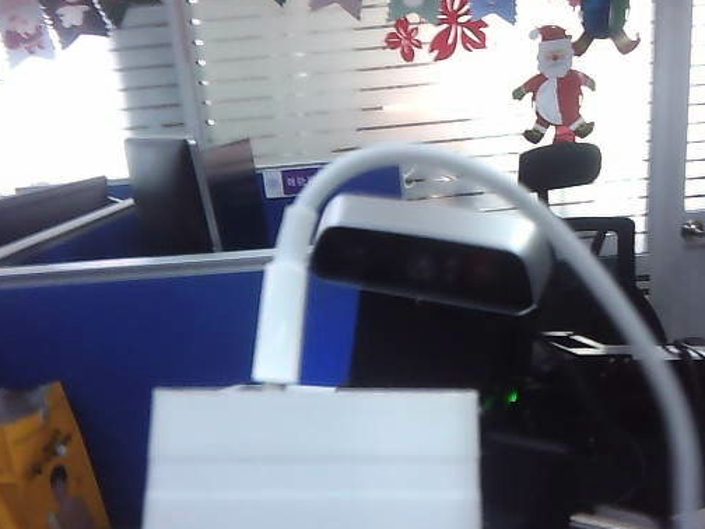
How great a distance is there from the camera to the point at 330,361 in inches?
33.41

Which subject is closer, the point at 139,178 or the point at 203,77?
the point at 139,178

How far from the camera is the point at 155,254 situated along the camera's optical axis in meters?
1.07

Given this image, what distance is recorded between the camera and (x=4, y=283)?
86.3 centimetres

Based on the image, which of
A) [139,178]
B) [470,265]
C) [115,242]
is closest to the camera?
[470,265]

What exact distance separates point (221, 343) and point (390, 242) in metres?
0.69

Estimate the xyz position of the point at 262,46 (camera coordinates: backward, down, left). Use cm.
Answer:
(-192.1, -64.6, 26.6)

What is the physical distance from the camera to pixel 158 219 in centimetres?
102.7

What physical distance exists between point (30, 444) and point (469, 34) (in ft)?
5.18

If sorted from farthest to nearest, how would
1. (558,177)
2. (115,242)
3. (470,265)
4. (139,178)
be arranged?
(558,177) > (115,242) > (139,178) > (470,265)

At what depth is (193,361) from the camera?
33.85 inches

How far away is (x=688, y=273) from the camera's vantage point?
2012 millimetres

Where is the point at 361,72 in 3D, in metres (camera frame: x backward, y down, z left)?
(-1.912, -0.575, -0.028)

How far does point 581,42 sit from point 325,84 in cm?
76.4

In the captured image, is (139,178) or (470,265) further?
(139,178)

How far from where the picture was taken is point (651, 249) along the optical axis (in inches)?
78.72

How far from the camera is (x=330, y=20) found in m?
1.88

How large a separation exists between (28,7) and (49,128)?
34.5 cm

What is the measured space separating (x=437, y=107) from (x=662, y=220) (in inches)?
31.38

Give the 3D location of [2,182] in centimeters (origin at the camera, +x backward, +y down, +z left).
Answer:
(-208.5, -25.8, 110.5)

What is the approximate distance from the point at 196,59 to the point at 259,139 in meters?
0.29

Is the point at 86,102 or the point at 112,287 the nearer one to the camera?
the point at 112,287

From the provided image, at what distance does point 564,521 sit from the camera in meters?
0.20
